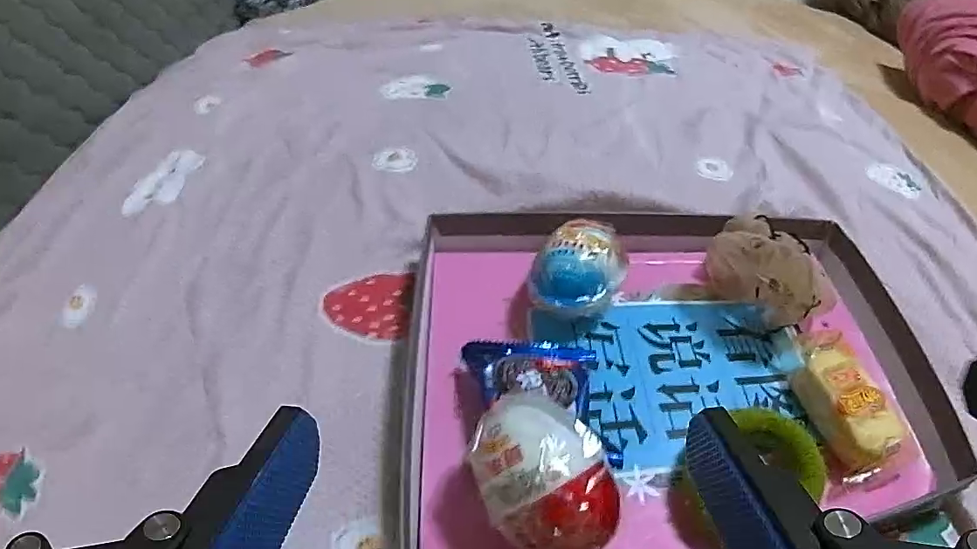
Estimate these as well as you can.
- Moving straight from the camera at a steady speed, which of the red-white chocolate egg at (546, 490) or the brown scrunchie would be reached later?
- The brown scrunchie.
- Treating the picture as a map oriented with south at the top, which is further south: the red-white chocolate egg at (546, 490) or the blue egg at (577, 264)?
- The blue egg.
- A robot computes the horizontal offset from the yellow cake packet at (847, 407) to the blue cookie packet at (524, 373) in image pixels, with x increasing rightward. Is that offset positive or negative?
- Negative.
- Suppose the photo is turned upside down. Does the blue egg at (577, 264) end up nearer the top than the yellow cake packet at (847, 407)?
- No.
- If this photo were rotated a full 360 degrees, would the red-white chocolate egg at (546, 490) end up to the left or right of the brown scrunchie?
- Left.
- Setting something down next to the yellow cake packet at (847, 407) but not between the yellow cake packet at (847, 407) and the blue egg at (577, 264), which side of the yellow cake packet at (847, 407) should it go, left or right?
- Right.
